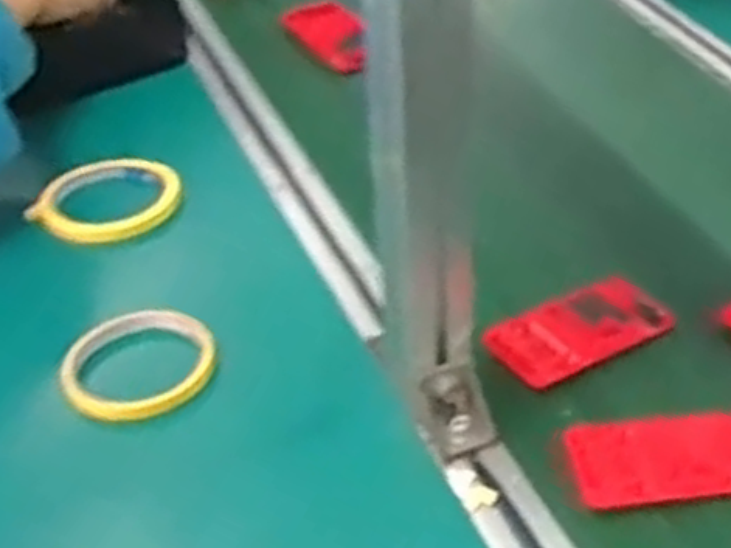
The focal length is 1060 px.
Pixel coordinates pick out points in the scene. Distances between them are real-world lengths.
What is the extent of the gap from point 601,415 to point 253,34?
0.674 metres

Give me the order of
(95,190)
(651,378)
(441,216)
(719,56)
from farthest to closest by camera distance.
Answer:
(719,56) → (95,190) → (651,378) → (441,216)

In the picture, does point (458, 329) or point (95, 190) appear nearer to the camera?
point (458, 329)

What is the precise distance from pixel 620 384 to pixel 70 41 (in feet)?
1.778

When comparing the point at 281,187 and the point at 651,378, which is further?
the point at 281,187

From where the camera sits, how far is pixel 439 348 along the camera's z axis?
0.610 m

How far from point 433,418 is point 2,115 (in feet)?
1.175

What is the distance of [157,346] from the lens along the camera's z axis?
72.0cm

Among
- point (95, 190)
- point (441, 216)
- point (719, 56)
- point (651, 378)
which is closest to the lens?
point (441, 216)

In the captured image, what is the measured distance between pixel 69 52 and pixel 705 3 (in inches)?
25.07

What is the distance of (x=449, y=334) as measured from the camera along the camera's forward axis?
23.90 inches

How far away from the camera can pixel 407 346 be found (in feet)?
1.978

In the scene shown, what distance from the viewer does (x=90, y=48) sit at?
0.954 metres

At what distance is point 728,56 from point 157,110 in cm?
53.2

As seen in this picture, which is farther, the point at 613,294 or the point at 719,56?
the point at 719,56

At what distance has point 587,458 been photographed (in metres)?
0.594

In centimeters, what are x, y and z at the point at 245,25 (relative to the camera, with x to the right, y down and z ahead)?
(-11.4, -25.2, 115.0)

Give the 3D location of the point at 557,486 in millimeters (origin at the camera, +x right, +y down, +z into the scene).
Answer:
(108, 120, 584)

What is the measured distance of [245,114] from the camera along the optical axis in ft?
2.996

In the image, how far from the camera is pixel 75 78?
95.5cm

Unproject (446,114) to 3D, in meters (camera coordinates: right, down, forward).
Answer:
(0.041, -0.078, 0.530)

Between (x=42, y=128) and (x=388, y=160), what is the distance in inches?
18.89

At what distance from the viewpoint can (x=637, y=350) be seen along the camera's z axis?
2.185ft
